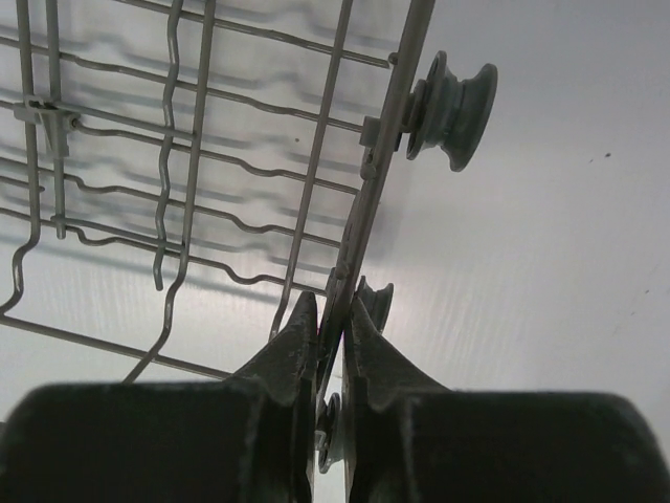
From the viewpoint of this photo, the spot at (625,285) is twenty-two centimetres away.
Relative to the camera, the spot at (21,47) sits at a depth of nineteen centimetres.
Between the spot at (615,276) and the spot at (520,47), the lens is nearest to the spot at (520,47).
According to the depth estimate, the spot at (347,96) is nineteen centimetres from the camera.
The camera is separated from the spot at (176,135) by twenty centimetres.
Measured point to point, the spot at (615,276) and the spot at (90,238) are twenty-nine centimetres apart.
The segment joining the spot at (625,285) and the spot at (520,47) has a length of fourteen centimetres.
